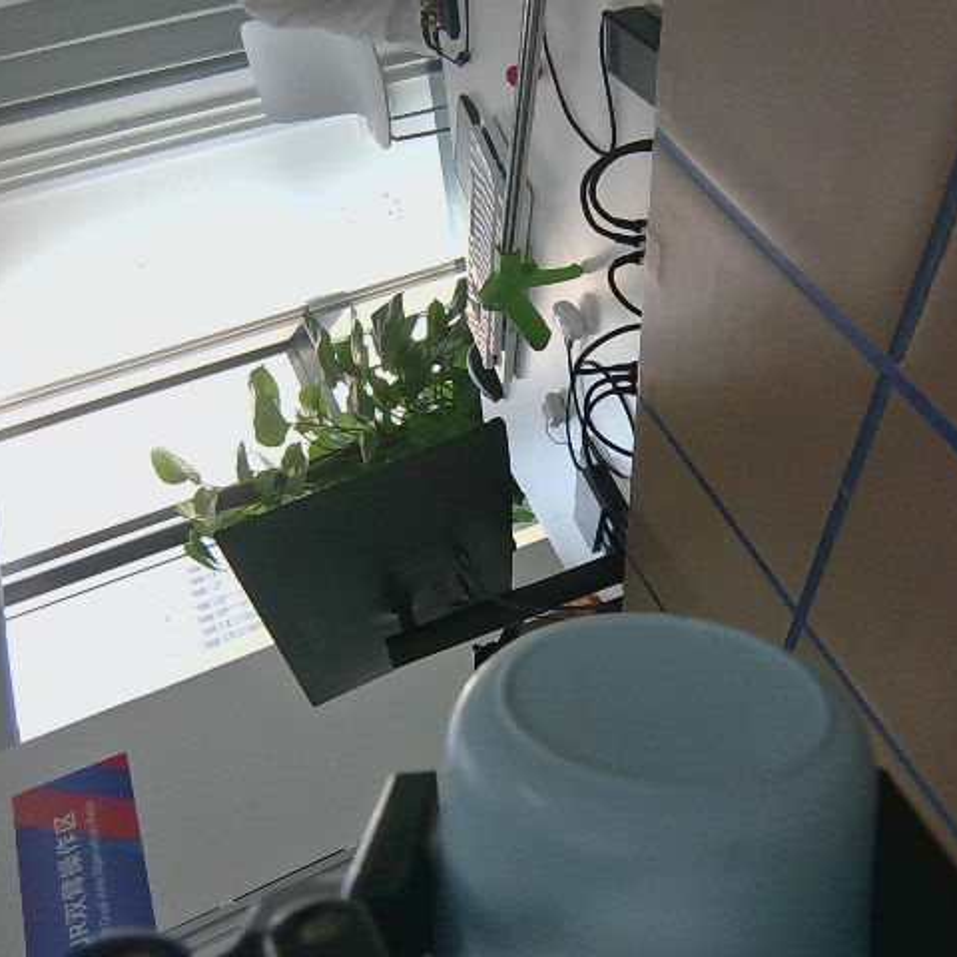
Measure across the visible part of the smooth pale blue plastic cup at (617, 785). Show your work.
Physical span: about 5.6 cm
Edge pixels: (441, 785), (876, 785)
Span in the image = 876 - 441 = 435 px
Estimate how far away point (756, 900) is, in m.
0.103
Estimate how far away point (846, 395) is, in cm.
49.8
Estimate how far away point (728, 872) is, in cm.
10.1
